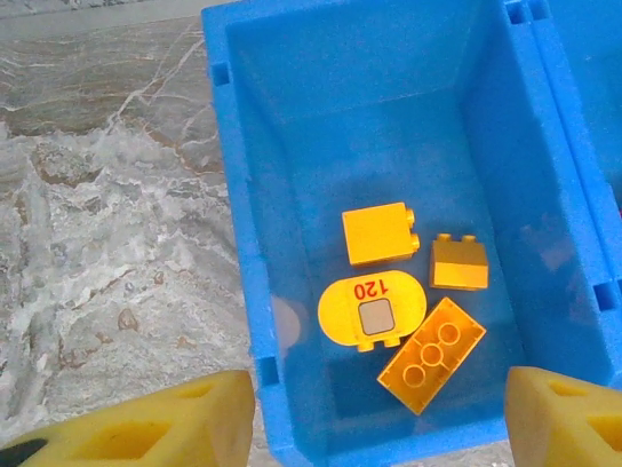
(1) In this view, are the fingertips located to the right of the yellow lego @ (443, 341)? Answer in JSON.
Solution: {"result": false}
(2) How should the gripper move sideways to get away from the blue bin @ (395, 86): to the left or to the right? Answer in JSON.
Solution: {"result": "left"}
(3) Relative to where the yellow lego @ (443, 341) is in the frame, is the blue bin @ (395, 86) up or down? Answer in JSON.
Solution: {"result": "up"}
